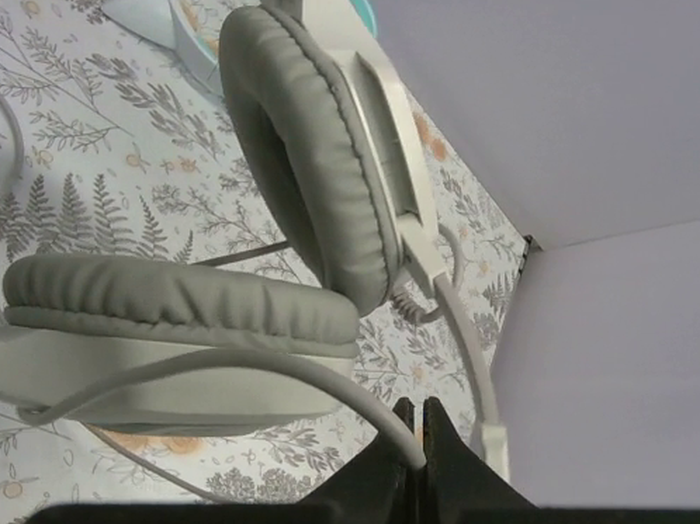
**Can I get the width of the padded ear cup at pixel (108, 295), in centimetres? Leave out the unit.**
2.2

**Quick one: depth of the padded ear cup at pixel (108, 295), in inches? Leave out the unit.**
6.0

